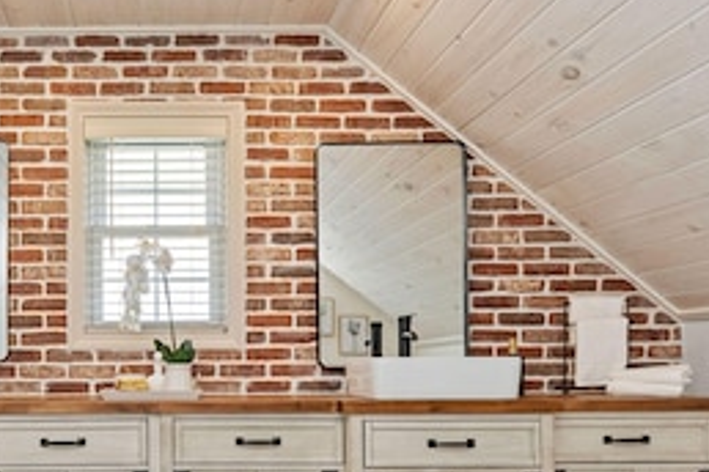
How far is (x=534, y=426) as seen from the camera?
3311mm

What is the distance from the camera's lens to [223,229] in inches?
153

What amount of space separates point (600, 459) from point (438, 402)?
24.3 inches

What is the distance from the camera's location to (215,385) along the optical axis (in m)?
3.78

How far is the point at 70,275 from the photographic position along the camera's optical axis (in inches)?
147

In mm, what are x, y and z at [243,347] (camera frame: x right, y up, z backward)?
(-459, -458, -3834)

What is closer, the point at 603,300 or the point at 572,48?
the point at 572,48

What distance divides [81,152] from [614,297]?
2.25m

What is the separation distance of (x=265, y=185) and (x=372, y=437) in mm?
1240

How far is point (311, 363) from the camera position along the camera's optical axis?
12.8 feet

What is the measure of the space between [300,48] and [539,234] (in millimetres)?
1251

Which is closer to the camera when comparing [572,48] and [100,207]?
[572,48]

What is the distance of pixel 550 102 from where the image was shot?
3429 mm

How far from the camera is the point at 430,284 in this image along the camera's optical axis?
13.1ft

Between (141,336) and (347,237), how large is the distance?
94 centimetres

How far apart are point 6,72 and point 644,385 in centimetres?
275

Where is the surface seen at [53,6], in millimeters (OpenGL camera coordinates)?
(-1162, 888, -3590)

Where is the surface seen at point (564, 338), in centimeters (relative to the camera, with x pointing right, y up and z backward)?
(84, -44, -409)

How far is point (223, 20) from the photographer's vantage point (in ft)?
12.8

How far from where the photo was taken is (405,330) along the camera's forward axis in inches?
149
